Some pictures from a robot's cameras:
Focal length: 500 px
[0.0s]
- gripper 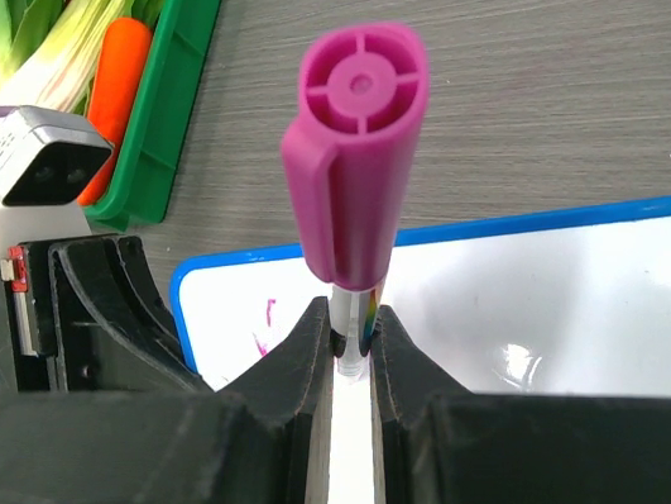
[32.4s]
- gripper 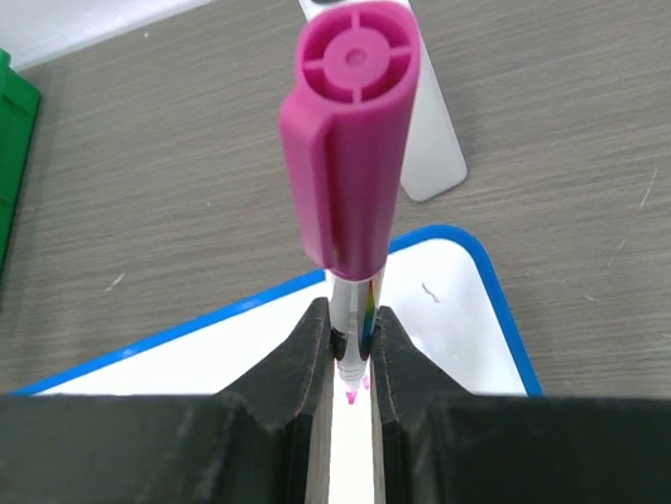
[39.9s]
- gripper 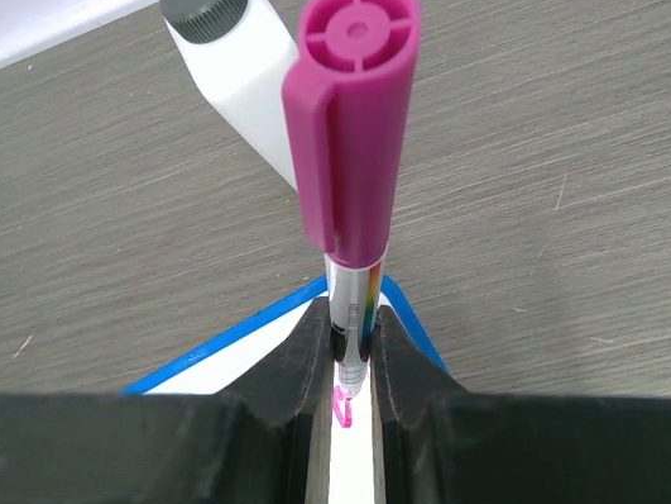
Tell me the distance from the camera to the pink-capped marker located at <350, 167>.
6.0 centimetres
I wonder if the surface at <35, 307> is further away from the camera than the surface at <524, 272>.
yes
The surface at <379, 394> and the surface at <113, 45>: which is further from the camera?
the surface at <113, 45>
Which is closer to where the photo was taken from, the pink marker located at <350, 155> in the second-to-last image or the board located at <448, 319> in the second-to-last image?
the pink marker
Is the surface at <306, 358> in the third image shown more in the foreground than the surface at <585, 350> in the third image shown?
yes
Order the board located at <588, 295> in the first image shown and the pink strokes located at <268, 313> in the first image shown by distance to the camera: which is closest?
the board
